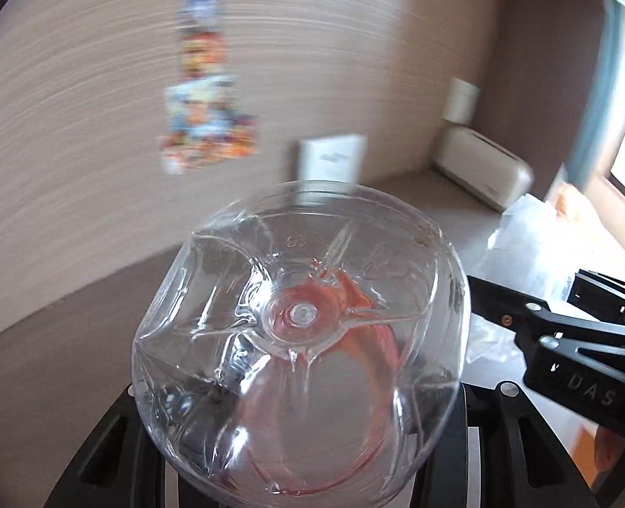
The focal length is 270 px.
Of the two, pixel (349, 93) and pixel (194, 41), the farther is pixel (349, 93).
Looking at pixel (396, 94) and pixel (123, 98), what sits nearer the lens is pixel (123, 98).
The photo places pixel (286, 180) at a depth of 295mm.
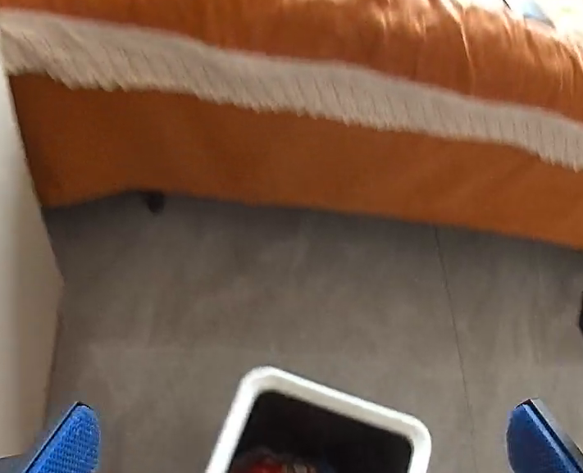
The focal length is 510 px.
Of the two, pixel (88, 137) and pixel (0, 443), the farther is pixel (88, 137).
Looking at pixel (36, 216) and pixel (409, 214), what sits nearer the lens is pixel (36, 216).
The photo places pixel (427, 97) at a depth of 626mm.
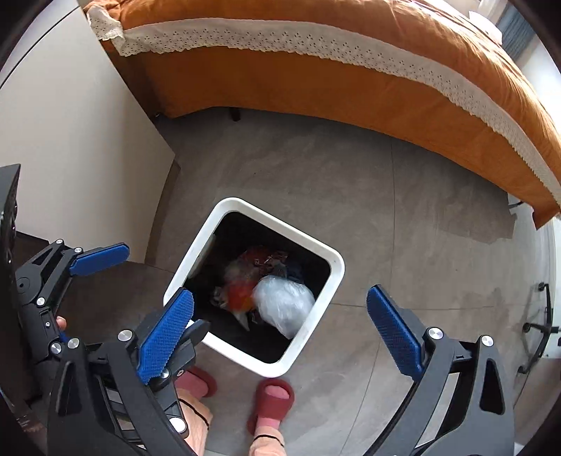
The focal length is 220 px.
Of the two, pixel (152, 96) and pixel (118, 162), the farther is pixel (152, 96).
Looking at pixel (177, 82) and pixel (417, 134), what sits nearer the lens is pixel (177, 82).
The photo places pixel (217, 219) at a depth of 306mm.
